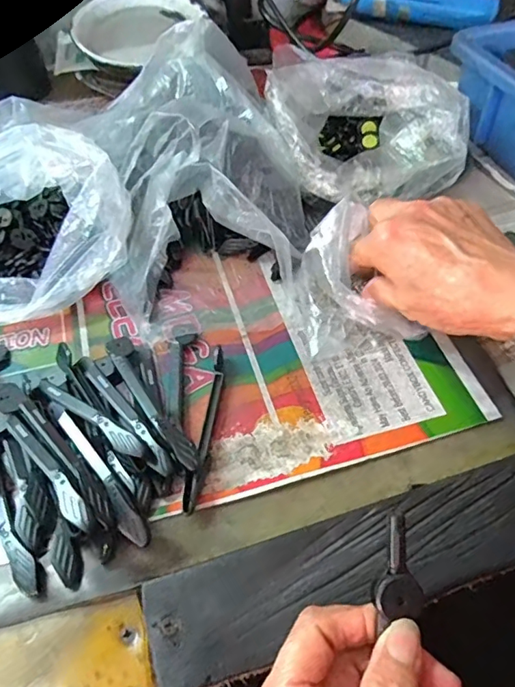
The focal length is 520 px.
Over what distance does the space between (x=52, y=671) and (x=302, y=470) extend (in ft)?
0.497

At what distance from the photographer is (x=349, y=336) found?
0.348 m

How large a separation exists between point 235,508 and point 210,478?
2.2 cm

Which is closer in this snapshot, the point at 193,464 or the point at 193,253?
the point at 193,464

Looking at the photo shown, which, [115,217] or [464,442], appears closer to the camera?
[464,442]

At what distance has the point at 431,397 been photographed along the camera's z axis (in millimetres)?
320

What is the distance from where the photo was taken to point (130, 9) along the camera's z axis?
56.4 centimetres

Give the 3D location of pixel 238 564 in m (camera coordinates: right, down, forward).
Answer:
(-0.009, 0.109, 0.255)

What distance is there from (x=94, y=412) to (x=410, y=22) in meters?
0.554

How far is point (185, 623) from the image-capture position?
0.238 meters

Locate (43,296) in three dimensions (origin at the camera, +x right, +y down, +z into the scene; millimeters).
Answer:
(-146, -32, 351)

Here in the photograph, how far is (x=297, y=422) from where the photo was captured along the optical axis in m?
0.309

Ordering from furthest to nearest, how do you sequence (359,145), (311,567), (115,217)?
(359,145)
(115,217)
(311,567)

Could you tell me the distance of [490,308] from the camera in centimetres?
25.8

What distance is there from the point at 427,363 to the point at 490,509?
99 mm

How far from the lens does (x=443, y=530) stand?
0.265m

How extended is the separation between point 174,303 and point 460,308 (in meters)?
0.193

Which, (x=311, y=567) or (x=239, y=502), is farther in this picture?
(x=239, y=502)

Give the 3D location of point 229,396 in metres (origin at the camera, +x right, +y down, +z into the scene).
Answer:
(-0.018, 0.033, 0.322)

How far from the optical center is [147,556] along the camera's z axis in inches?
10.25

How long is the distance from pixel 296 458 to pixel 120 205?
203mm

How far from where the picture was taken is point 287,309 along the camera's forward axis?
362mm

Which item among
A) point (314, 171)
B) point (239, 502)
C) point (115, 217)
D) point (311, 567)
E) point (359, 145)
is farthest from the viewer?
point (359, 145)
